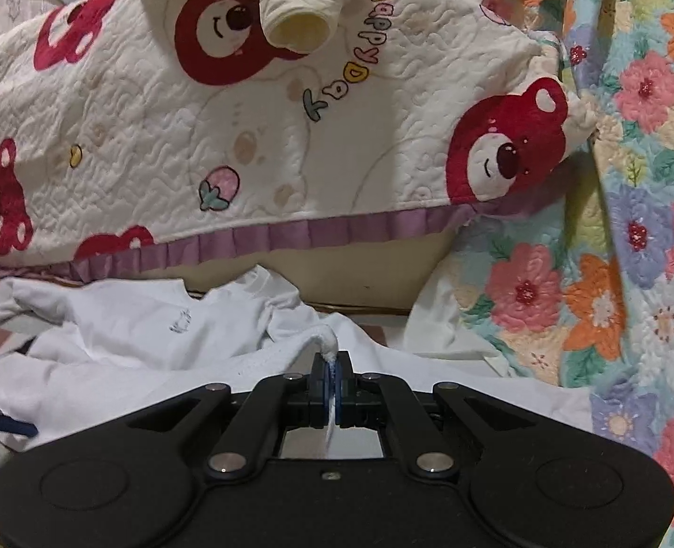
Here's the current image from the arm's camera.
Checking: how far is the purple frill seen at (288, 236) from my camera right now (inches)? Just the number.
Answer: 20.9
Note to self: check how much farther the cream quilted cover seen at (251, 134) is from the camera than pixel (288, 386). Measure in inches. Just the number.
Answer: 15.2
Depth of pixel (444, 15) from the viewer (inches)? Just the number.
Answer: 16.5
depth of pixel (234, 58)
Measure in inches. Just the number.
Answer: 17.1
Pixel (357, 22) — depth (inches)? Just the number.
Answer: 16.7
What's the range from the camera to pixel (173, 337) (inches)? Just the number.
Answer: 16.1
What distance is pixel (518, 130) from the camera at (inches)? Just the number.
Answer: 17.1
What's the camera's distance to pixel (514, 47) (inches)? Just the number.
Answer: 16.4
